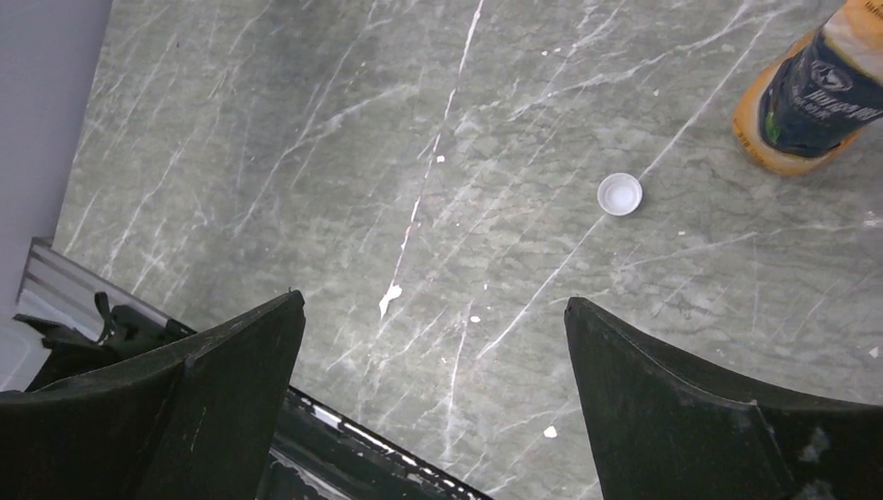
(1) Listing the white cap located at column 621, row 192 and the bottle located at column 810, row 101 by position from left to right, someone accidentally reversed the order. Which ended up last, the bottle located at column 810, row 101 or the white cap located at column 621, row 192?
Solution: the white cap
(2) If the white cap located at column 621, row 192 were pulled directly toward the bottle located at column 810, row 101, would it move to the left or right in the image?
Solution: right
